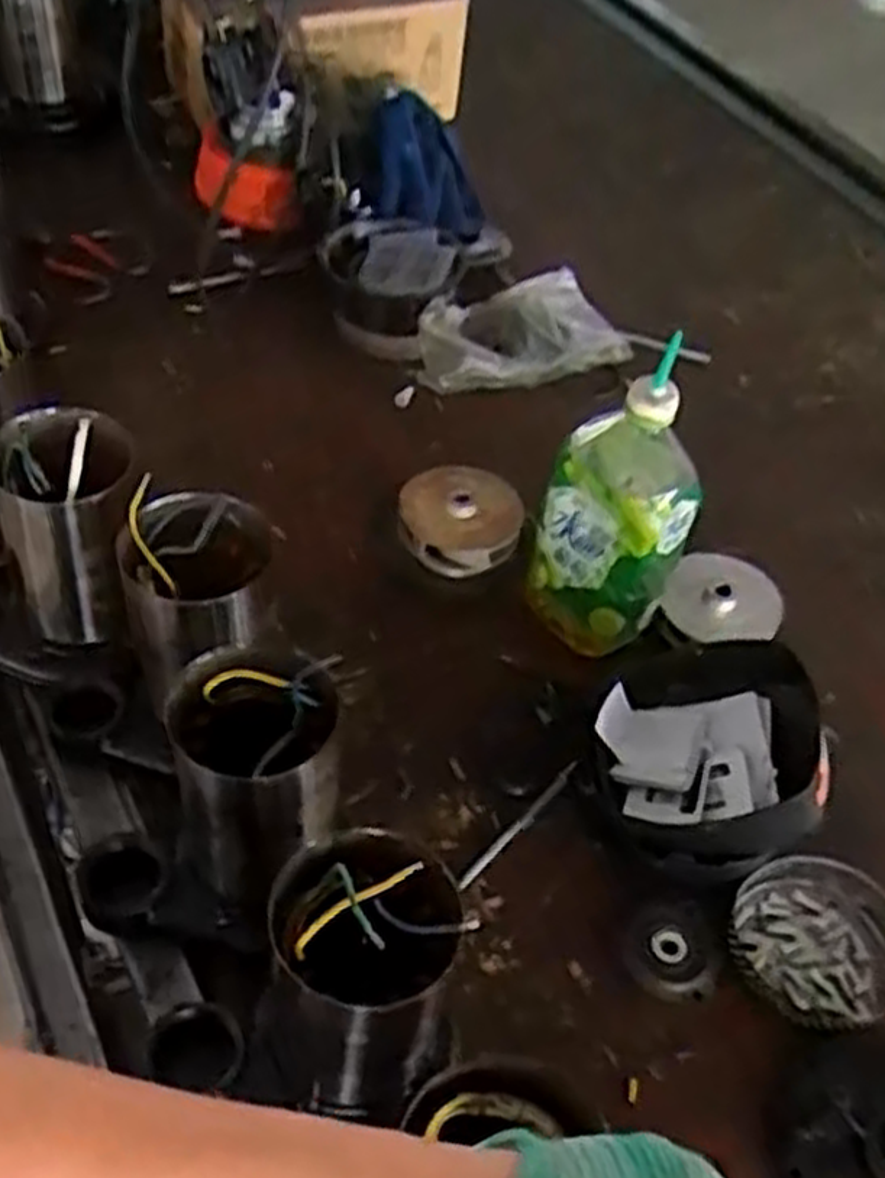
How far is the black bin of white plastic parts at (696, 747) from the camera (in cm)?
72.4
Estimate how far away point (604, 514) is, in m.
0.75
